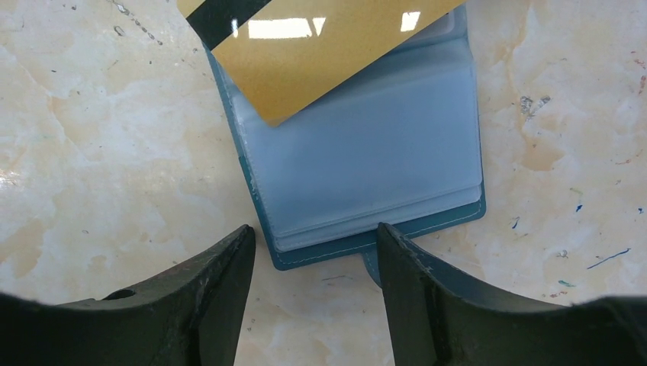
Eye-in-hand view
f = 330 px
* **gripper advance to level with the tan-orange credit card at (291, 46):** 3 cm.
